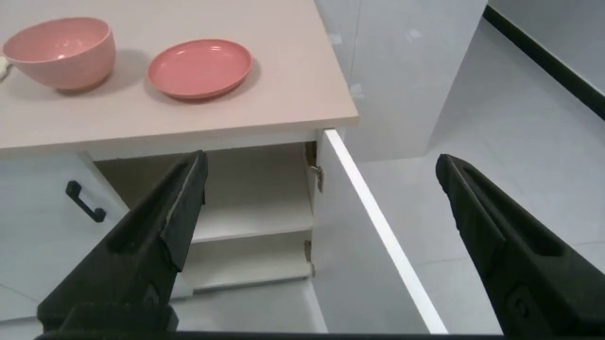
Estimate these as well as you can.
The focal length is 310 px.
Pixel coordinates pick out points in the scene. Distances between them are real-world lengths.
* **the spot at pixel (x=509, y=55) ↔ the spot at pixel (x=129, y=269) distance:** 2466 mm
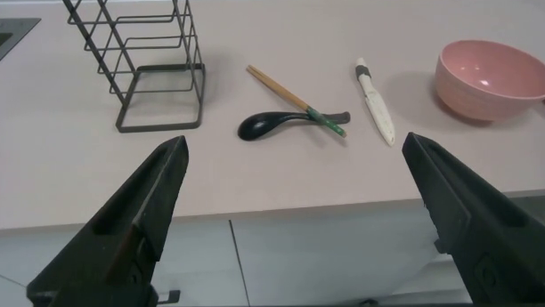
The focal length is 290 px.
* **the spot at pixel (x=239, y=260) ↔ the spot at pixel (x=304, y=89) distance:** 312 mm
